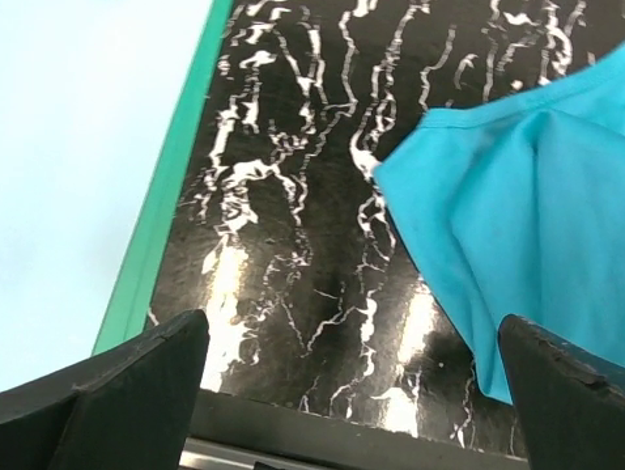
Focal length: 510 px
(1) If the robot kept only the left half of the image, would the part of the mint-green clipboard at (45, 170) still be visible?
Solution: Yes
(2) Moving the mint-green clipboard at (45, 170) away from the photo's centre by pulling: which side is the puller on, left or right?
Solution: Left
